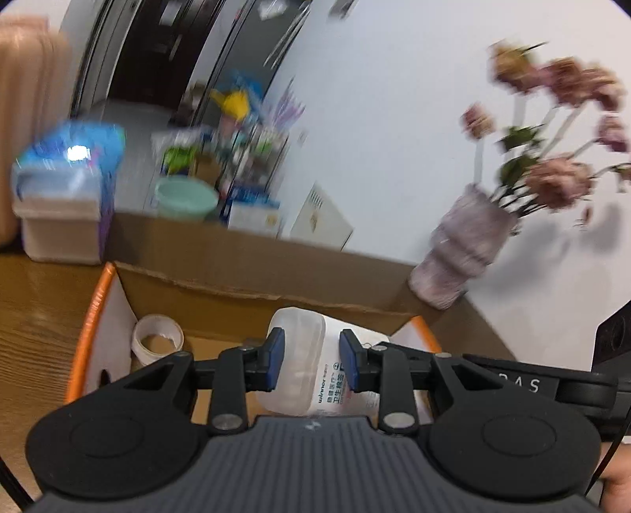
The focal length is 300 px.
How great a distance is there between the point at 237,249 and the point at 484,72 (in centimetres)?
92.7

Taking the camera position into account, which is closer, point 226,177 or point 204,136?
point 226,177

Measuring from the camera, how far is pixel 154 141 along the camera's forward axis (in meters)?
2.067

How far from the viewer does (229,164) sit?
1941 mm

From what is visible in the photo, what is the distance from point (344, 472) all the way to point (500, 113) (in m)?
0.932

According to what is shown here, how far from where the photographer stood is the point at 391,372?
0.086m

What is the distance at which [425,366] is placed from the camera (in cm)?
9.8

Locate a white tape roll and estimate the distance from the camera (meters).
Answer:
(157,343), 0.228 meters

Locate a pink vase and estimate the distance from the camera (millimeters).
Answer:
[465,253], 483 millimeters

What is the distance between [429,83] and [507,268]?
2.411 ft

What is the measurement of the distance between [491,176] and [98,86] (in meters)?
4.322

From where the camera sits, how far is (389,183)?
1037 mm

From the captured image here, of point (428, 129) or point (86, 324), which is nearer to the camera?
point (86, 324)

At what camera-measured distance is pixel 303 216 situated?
149.2 cm

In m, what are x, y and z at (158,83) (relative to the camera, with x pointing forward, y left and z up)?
(3.218, 2.255, 2.601)

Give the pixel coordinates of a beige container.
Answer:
(63, 205)

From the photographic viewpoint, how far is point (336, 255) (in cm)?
53.8

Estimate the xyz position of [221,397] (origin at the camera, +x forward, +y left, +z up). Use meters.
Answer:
(0.070, 0.025, -0.036)

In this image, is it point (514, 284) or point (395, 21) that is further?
point (395, 21)

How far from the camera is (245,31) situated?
197.3cm

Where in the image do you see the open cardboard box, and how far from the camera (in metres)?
(245, 272), 0.381 metres
